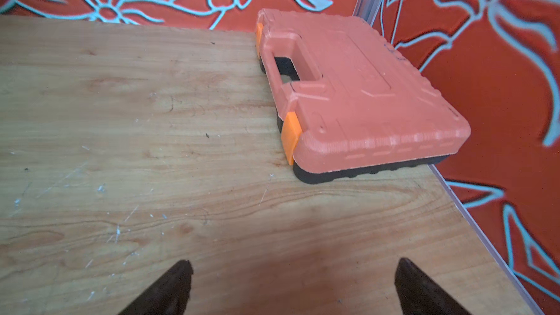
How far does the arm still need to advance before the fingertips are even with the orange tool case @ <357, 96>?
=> Around 0.158 metres to go.
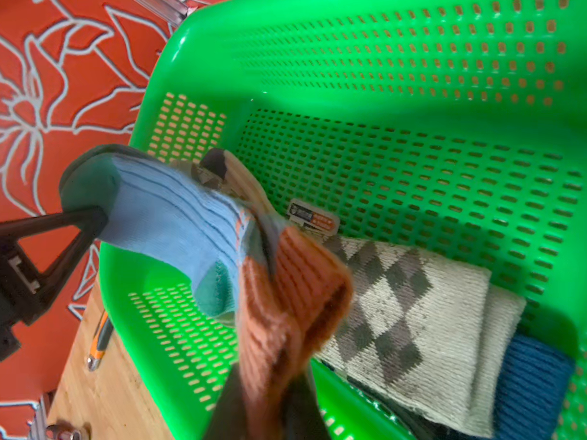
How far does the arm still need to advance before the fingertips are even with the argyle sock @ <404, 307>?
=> Around 0.078 metres to go.
